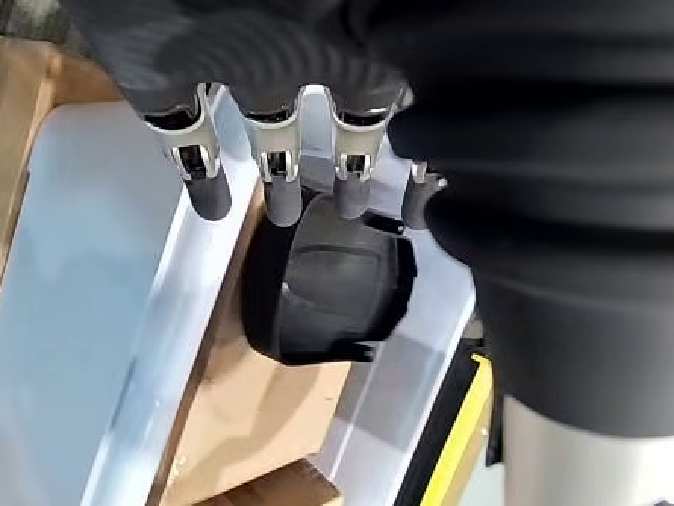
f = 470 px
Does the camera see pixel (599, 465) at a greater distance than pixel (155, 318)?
No.
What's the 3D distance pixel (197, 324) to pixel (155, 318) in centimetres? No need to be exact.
roughly 2 centimetres
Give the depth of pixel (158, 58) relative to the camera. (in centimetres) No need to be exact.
Somewhere near 9 centimetres.
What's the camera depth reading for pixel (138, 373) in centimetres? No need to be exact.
Estimated at 25 centimetres.
